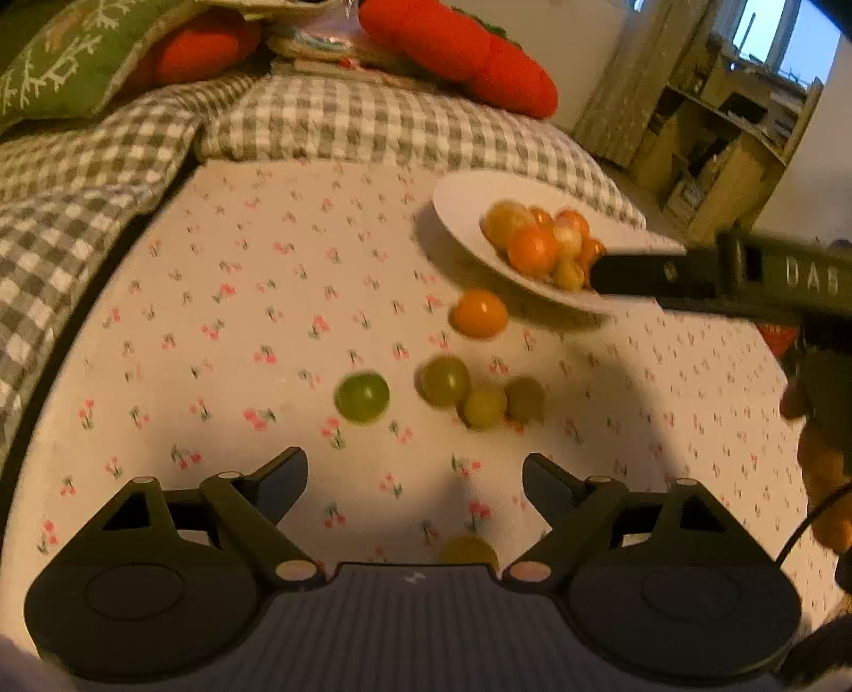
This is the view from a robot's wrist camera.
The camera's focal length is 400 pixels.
To pick up the orange fruit at (480, 313), how wide is it across, in metres? Digits only.
0.037
need distance the white plate at (464, 212) to the orange fruit at (480, 313)
Give it in metres. Digits only.
0.121
Compare the depth of the cherry-print cloth at (224, 329) and the white plate at (464, 212). Which is farther?
white plate
What's the distance to the orange fruit at (480, 313) from the camera position, in metres? Digits only.
0.258
